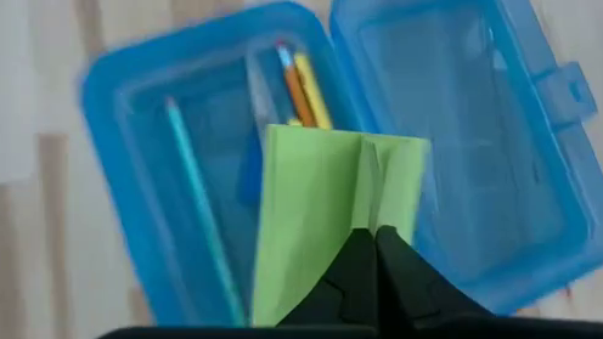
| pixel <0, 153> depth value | 0.240 meters |
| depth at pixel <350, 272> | 0.076 meters |
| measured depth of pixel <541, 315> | 0.247 meters |
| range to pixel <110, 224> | 0.239 meters |
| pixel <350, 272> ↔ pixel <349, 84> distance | 0.178 meters |
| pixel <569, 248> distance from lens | 0.239 meters |
